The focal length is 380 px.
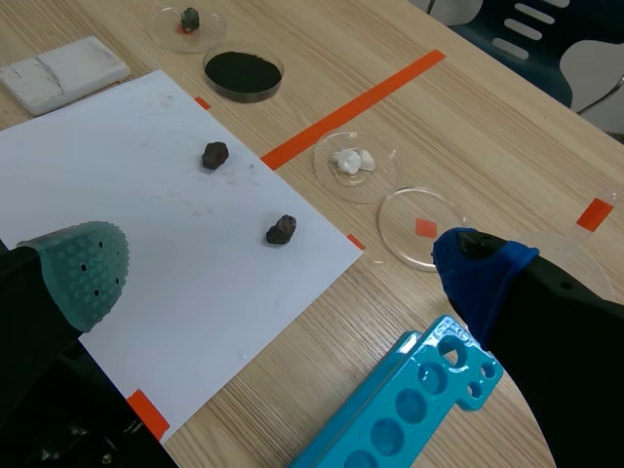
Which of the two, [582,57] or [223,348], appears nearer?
[223,348]

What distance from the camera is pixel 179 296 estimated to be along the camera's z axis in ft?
0.972

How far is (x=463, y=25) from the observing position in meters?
1.130

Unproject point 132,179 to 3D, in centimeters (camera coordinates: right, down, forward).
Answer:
(-16.7, -4.6, 33.9)

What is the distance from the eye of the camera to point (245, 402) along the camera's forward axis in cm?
26.9

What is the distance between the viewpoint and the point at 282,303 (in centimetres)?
30.9

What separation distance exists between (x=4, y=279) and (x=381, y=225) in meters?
0.316

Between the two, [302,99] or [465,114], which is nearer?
[302,99]

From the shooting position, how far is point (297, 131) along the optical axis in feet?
1.331

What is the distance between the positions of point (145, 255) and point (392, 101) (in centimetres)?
32.6

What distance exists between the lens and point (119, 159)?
347 mm

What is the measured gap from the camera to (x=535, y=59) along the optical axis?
1.108 metres

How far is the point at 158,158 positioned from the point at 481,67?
44.5 cm

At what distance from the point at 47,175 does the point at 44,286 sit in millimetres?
307

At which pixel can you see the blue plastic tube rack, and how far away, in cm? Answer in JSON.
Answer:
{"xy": [409, 400], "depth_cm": 22.3}

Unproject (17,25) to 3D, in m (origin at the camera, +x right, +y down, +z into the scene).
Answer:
(-0.324, -0.221, 0.405)

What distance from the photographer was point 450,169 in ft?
1.379

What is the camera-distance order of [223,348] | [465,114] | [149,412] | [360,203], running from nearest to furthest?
[149,412]
[223,348]
[360,203]
[465,114]
